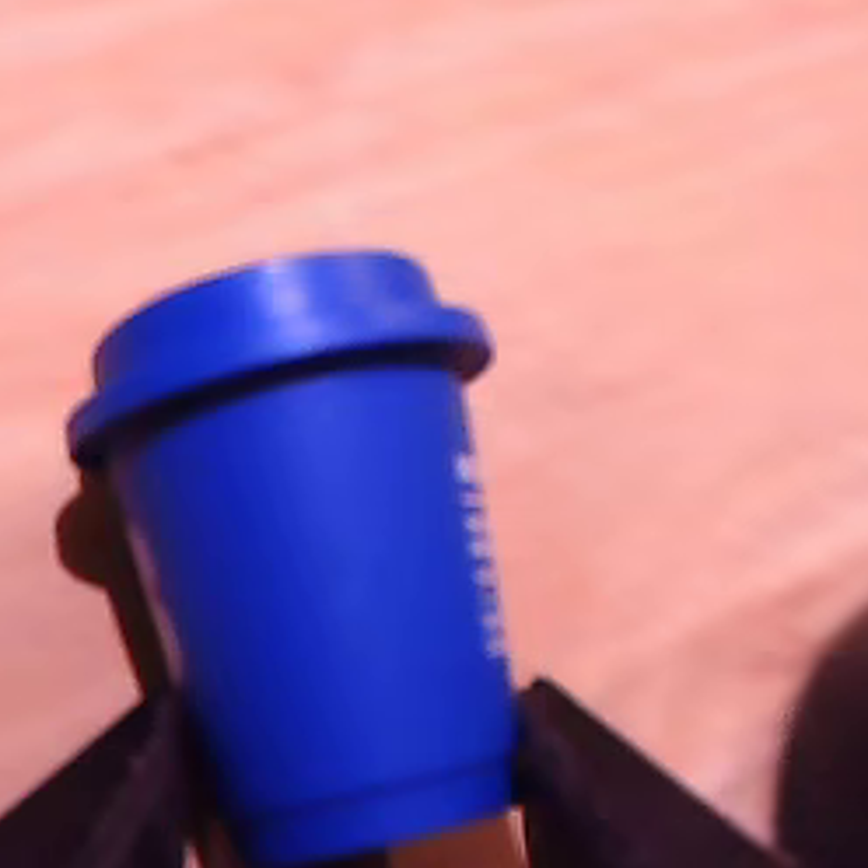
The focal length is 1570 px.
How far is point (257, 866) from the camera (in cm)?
11.9
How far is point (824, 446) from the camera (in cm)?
17.2
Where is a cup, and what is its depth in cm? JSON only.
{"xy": [278, 414], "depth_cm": 11.7}
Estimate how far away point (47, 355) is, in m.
0.152
